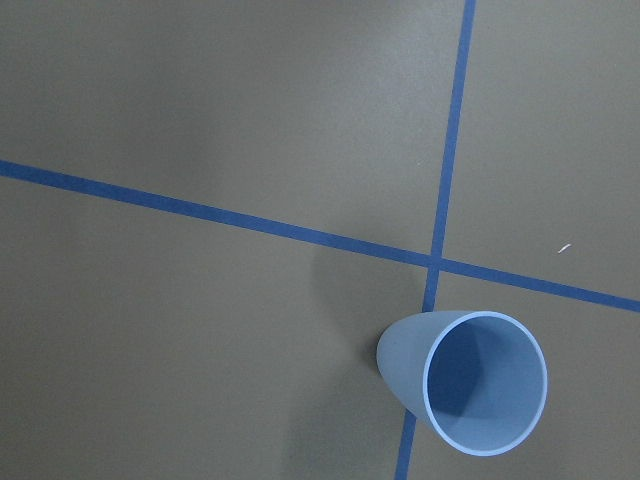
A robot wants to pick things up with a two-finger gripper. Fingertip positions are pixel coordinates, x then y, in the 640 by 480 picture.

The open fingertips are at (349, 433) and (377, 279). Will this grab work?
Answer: No

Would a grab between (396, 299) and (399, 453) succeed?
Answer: No

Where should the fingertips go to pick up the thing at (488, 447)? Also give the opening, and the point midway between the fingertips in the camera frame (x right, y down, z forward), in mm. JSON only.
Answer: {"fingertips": [[437, 445], [481, 303]], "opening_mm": 90, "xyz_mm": [86, 80, 286]}

